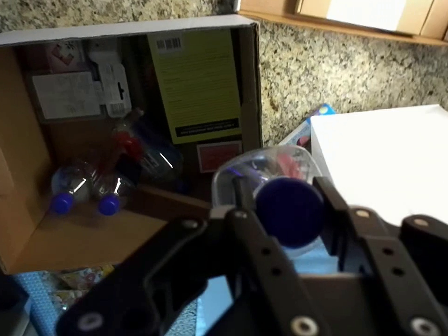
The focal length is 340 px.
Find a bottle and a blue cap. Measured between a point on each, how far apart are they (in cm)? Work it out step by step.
Bottle: at (117, 182), depth ≈ 58.7 cm
Blue cap: at (63, 201), depth ≈ 54.0 cm
Offset across the image ≈ 7.6 cm
Depth offset = 58.7 − 54.0 = 4.7 cm
Distance = √(offset across the image² + depth offset²) = √(7.6² + 4.7²) = 8.9 cm
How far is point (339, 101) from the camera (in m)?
0.686
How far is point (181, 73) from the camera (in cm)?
60.0
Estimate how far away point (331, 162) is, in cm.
50.3
